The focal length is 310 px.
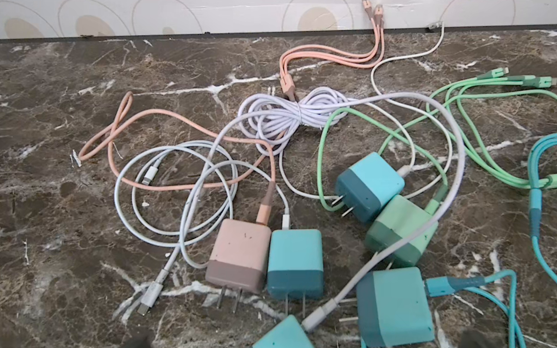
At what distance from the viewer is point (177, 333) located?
0.792 feet

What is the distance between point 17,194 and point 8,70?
0.21 metres

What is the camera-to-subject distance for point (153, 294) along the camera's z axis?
0.828 feet

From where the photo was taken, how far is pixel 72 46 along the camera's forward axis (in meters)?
0.46

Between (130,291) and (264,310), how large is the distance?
4.36 inches

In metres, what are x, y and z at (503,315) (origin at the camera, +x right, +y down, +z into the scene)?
(0.166, 0.098, 0.215)

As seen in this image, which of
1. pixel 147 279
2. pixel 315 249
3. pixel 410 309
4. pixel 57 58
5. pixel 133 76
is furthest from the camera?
pixel 57 58

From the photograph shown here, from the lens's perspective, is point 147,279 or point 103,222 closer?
point 147,279

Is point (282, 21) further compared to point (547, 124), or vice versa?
point (282, 21)

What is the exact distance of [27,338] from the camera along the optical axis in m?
0.25

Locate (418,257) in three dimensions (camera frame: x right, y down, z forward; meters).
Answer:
(0.104, 0.058, 0.222)

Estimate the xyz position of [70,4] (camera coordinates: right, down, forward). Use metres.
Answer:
(-0.294, -0.226, 0.469)

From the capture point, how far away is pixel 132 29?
1.602ft

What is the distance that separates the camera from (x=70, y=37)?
50.5 centimetres

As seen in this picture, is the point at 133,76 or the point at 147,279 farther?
the point at 133,76

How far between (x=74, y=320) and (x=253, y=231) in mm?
154

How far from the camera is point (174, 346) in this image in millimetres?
237

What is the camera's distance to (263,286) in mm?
251

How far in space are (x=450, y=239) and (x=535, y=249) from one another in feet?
0.19

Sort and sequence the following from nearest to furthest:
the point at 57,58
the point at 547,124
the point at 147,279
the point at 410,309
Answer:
the point at 410,309 < the point at 147,279 < the point at 547,124 < the point at 57,58

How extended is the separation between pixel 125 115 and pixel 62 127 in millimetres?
70

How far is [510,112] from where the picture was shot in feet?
1.01

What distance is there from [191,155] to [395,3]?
33.3cm
